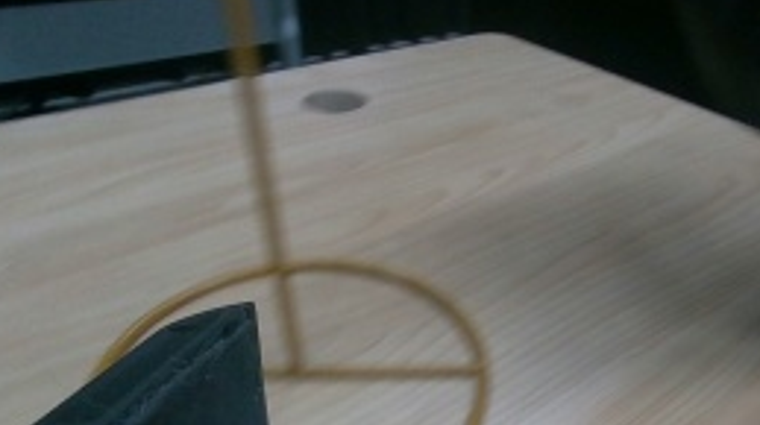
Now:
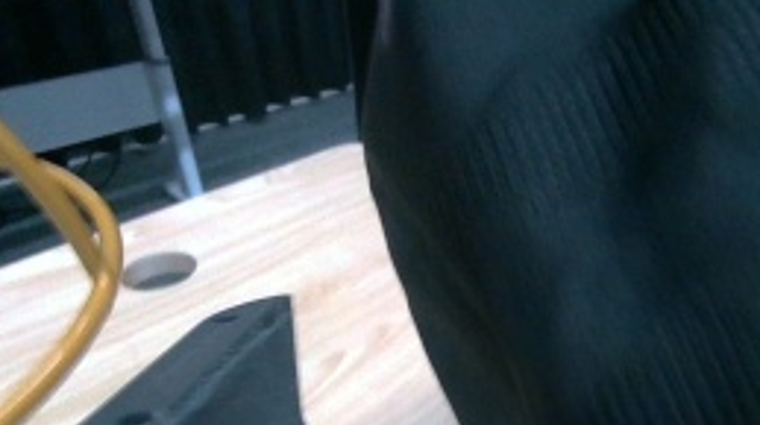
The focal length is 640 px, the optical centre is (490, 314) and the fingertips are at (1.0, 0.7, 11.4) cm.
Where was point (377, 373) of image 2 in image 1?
[532, 186]
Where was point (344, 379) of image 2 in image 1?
[504, 186]
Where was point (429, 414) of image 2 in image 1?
[582, 216]
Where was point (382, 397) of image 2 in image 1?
[538, 201]
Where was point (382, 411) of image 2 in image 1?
[538, 210]
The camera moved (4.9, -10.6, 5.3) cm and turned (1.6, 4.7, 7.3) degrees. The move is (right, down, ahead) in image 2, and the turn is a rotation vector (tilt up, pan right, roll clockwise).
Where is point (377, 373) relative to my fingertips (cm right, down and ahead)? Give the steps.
In image 1: (532, 186)
Lens distortion: small
Corrected for the turn = (532, 186) rotated by (-1.6, -4.7, -7.3) degrees = (464, 204)
Shift in y = 204 − 373 = -169 px
Pixels from centre = 204 − 314 = -110 px
Depth = (focal length × move down − pixels from centre × move ahead) ÷ shift = (640 × (-10.6) − (-110) × 5.3) ÷ (-169) = (-6784 − (-583)) ÷ (-169) = -6201 ÷ (-169) = 36.7 cm
Right of the camera = (x − centre x) × depth ÷ focal length = (377 − 490) × 36.7 ÷ 640 = -6.5 cm
Down from the camera = (y − centre y) × depth ÷ focal length = (373 − 314) × 36.7 ÷ 640 = 3.4 cm
Offset = (right, down, depth) − fingertips = (-6.5, 3.4, 36.7) − (1.0, 0.7, 11.4) = (-7.5, 2.7, 25.3) cm
Is that point where the fingertips would close? no
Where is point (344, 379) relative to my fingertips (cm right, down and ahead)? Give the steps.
In image 1: (504, 186)
Lens distortion: small
Corrected for the turn = (504, 186) rotated by (-1.6, -4.7, -7.3) degrees = (436, 207)
Shift in y = 207 − 379 = -172 px
Pixels from centre = 207 − 314 = -107 px
Depth = (focal length × move down − pixels from centre × move ahead) ÷ shift = (640 × (-10.6) − (-107) × 5.3) ÷ (-172) = (-6784 − (-567.1)) ÷ (-172) = -6216.9 ÷ (-172) = 36.1 cm
Right of the camera = (x − centre x) × depth ÷ focal length = (344 − 490) × 36.1 ÷ 640 = -8.2 cm
Down from the camera = (y − centre y) × depth ÷ focal length = (379 − 314) × 36.1 ÷ 640 = 3.7 cm
Offset = (right, down, depth) − fingertips = (-8.2, 3.7, 36.1) − (1.0, 0.7, 11.4) = (-9.2, 3.0, 24.7) cm
Is that point where the fingertips would close? no
